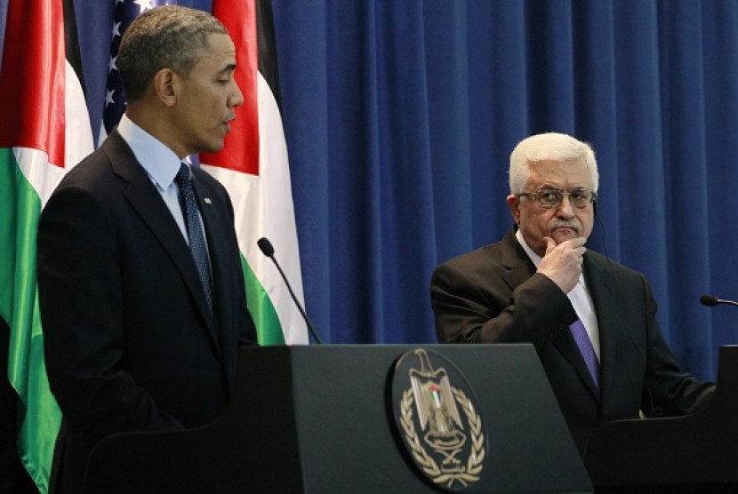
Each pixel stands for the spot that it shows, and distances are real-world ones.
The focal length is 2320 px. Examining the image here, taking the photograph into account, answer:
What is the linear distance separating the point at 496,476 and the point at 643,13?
6991 millimetres

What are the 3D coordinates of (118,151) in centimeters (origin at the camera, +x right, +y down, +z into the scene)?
(-53, -20, 489)

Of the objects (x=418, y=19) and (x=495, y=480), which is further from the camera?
(x=418, y=19)

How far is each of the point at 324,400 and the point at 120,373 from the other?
2.47 feet

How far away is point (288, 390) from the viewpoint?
11.5 ft

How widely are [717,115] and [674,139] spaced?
11.1 inches

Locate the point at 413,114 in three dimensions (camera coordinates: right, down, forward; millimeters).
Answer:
(183, -543, 9453)

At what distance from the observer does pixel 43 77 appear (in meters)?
7.29

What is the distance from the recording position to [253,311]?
26.4ft

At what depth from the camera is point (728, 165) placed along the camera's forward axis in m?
10.9

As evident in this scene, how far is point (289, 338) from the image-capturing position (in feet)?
26.9

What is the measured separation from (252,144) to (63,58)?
3.28 feet

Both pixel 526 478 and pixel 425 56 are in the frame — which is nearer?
pixel 526 478

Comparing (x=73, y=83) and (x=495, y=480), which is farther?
(x=73, y=83)

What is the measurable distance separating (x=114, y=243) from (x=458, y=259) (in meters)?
2.52

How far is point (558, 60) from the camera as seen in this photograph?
10.3 m

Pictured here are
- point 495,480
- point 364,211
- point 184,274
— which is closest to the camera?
point 495,480

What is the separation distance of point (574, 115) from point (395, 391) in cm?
684

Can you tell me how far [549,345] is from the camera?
646 centimetres

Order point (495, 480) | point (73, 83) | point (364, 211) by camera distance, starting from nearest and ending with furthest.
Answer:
1. point (495, 480)
2. point (73, 83)
3. point (364, 211)

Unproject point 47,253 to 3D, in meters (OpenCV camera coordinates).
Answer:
(-0.62, 0.01, 4.48)

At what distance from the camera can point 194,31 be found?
16.8 ft

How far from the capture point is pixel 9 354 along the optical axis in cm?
708
